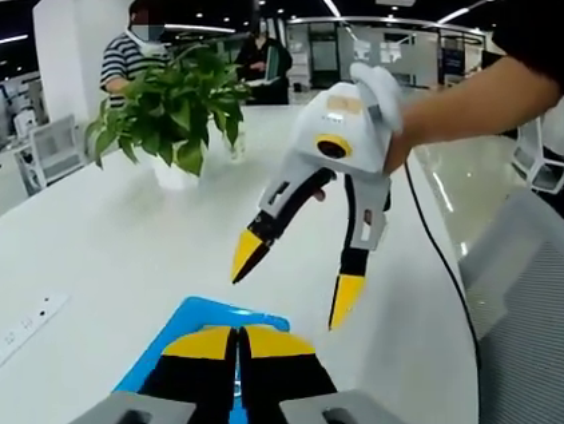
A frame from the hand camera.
Question: How long would a straight line from the spot at pixel x=448, y=56 to the potted plant seen at x=177, y=113 be? Roughly is fine. Spell it out.
Answer: Six hundred thirty centimetres.

Question: Give the 3D distance separating the spot at pixel x=382, y=347 and the spot at pixel x=201, y=292. Roughly is fine. Spell it out.
Answer: Twenty-five centimetres.

Question: For the potted plant seen at x=177, y=113 and the spot at pixel x=372, y=356, which is farther from the camera?
Answer: The potted plant seen at x=177, y=113.

Question: Determine the distance from the spot at pixel x=84, y=44 to the spot at pixel x=372, y=356. Roughly is fine. Spell it out.
Answer: Three hundred thirty-eight centimetres.

Question: How far from the spot at pixel x=124, y=137 is the spot at pixel x=100, y=249? Roughly is fine. Spell it out.
Answer: Twenty-six centimetres.

Question: Is it the spot at pixel x=124, y=137 or the spot at pixel x=448, y=56 that's farther from the camera?
Answer: The spot at pixel x=448, y=56.

Question: Say the depth of the spot at pixel x=382, y=347. Roughly is fine. Spell it out.
Answer: Twenty-nine centimetres.

